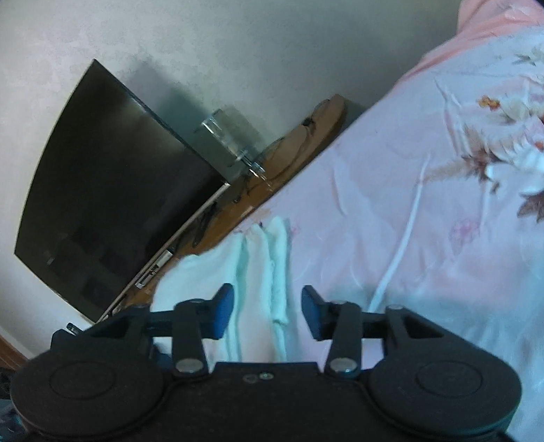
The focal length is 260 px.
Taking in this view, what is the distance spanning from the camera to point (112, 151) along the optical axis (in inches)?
29.72

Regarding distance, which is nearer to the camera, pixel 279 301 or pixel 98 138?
pixel 279 301

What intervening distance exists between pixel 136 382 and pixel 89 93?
95.9cm

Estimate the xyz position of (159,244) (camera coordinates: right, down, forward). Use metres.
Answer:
(-0.434, 0.090, 0.946)

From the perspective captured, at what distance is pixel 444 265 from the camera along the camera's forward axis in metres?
0.137

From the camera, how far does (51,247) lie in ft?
2.971

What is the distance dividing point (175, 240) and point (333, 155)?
0.807 meters

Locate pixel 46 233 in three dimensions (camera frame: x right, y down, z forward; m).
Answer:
(-1.034, 0.044, 0.869)

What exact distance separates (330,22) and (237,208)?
2.697 feet

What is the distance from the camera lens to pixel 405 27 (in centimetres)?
78.5

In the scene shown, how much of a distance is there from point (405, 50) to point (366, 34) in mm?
187

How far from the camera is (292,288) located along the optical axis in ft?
0.754

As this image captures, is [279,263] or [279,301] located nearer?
[279,301]

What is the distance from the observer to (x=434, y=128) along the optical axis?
0.225 metres

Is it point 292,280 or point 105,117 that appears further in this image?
point 105,117

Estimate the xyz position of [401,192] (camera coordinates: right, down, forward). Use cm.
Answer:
(11.3, -2.6, 20.9)

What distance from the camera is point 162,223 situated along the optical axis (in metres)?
0.904

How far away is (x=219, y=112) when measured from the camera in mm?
864

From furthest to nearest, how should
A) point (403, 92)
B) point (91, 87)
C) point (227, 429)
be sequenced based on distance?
point (91, 87)
point (403, 92)
point (227, 429)

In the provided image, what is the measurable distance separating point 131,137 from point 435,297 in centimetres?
88.8

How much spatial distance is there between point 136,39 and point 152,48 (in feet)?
0.303

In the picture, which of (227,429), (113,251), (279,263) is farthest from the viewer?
(113,251)

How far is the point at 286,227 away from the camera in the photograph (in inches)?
12.47
